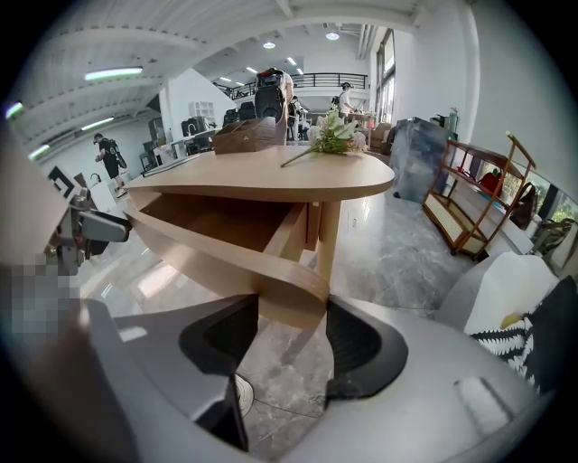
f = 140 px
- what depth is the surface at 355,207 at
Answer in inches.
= 39.4
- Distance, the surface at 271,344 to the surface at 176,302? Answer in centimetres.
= 42.6
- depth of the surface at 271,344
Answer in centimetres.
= 34.1
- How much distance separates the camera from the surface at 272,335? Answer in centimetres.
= 36.3
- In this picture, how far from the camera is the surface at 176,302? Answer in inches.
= 16.6
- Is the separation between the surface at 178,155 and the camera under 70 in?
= no
